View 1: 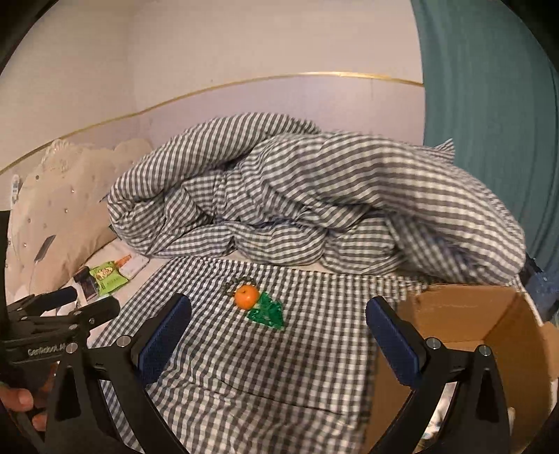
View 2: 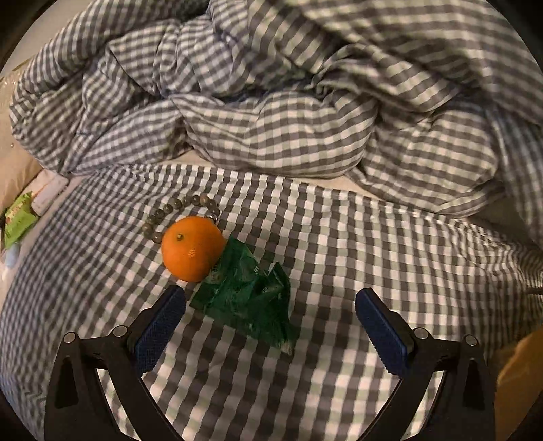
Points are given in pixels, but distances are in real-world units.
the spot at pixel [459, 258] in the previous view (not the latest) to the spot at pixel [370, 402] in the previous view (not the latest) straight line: 11.4 inches
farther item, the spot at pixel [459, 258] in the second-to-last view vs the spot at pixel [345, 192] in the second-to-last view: The spot at pixel [345, 192] in the second-to-last view
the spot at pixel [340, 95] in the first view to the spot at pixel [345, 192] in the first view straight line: 37.9 inches
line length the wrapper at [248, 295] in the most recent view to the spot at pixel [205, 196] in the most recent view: 5.5 inches
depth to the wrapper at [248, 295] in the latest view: 5.2 inches
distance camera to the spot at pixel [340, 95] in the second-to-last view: 40.1 inches
